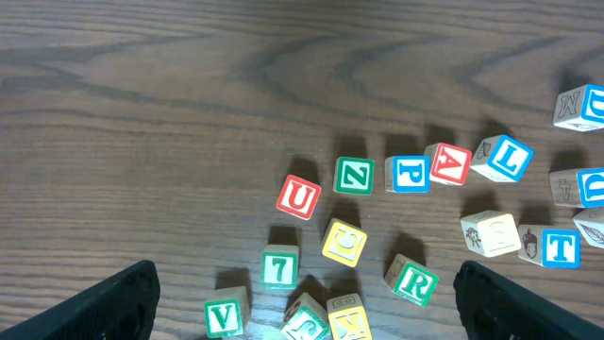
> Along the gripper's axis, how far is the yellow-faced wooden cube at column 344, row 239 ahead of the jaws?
approximately 13.2 cm
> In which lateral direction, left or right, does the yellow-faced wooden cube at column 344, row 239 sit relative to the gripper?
right
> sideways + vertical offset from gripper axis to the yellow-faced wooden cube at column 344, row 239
right: 3.4 cm and down: 9.0 cm
